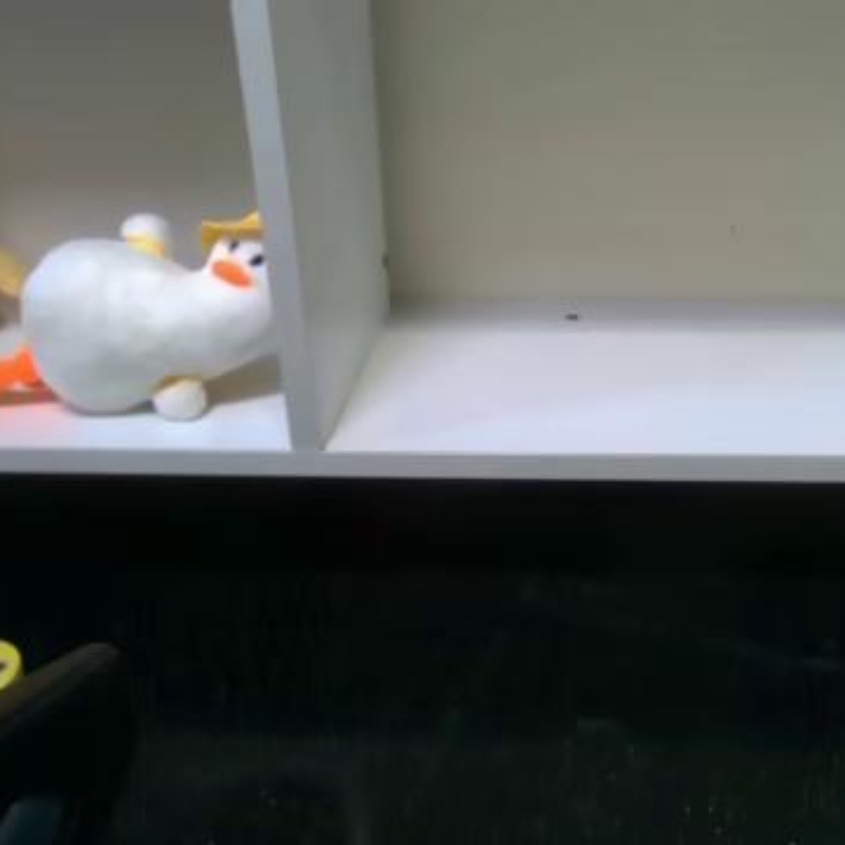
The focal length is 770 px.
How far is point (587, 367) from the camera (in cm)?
38.9
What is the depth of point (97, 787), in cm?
8.8
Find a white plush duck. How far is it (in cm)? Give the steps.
Position in the image: (139, 327)
Edges: (89, 241), (93, 412)
Span in pixels = sqrt((93 - 89)**2 + (412 - 241)**2) = 171 px
Actual span ~ 7.6 cm
Depth = focal length * actual span / span in pixels = 770 * 7.6 / 171 = 34.2 cm
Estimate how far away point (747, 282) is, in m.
0.464
